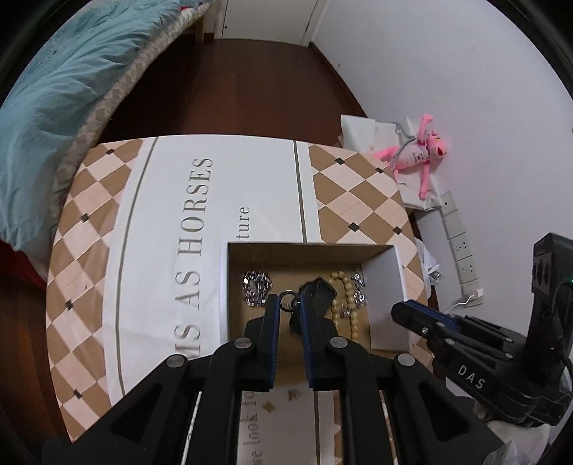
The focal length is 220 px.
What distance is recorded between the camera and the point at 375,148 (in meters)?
0.767

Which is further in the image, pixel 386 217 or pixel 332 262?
pixel 386 217

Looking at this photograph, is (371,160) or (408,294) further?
(371,160)

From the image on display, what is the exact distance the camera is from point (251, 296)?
0.228m

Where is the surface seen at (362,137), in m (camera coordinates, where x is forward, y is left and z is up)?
(0.769, -0.297, 0.421)

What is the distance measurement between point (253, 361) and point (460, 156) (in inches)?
34.93

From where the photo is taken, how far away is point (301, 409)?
0.197 meters

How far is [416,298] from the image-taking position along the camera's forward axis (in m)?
0.284

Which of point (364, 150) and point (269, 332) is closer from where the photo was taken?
point (269, 332)

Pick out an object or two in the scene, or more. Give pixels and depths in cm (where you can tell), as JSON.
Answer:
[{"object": "open cardboard box", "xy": [383, 286], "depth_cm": 23.1}, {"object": "silver chain", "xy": [256, 288]}, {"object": "cream bead necklace", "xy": [346, 307]}, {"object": "cloth", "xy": [150, 233], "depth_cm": 22.5}, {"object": "teal blanket", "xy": [60, 96]}, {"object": "small dark ring", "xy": [287, 299]}]

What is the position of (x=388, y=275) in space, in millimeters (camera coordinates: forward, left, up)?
(225, -111, -36)

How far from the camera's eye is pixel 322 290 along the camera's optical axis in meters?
0.205

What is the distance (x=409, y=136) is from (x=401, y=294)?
2.567 feet

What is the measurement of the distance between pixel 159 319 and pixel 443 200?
36.21 inches

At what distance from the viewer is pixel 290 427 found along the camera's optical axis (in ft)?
0.609

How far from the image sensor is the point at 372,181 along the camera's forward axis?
0.343 meters

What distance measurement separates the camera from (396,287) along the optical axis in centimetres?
21.0

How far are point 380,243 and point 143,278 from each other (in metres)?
0.313
